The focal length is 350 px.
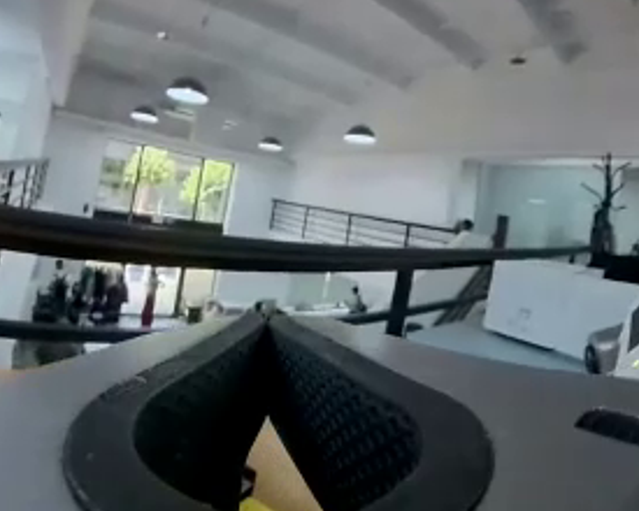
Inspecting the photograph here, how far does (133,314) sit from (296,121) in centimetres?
533.5

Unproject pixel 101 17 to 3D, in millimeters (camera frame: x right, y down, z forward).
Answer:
(-3199, -3364, 3694)

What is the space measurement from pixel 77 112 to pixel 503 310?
22.690 ft

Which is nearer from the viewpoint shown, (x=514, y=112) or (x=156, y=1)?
(x=156, y=1)

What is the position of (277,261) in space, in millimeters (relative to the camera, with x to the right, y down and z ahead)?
(-103, 16, 893)

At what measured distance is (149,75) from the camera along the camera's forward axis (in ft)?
18.268

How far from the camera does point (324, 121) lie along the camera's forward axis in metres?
7.093

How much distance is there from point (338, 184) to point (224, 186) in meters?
2.302

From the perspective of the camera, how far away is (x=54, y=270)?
5666 millimetres

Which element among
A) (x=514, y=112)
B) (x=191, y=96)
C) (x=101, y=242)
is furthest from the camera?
(x=514, y=112)

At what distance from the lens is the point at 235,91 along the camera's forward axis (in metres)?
6.189

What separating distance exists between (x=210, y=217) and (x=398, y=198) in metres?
3.635

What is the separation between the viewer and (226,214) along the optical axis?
22.765 ft

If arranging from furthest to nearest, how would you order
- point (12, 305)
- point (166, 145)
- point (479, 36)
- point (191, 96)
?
1. point (166, 145)
2. point (479, 36)
3. point (191, 96)
4. point (12, 305)

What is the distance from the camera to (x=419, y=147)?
19.759 ft

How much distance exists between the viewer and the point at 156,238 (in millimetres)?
677

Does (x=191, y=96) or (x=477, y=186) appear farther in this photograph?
(x=477, y=186)

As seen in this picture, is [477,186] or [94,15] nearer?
[94,15]

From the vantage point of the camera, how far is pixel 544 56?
4.473 m

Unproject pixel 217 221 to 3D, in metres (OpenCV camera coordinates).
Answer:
(-2.028, -0.621, 6.869)

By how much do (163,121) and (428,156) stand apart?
4.964 metres

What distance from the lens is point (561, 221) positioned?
563.0 centimetres

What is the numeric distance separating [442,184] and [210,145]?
14.316ft
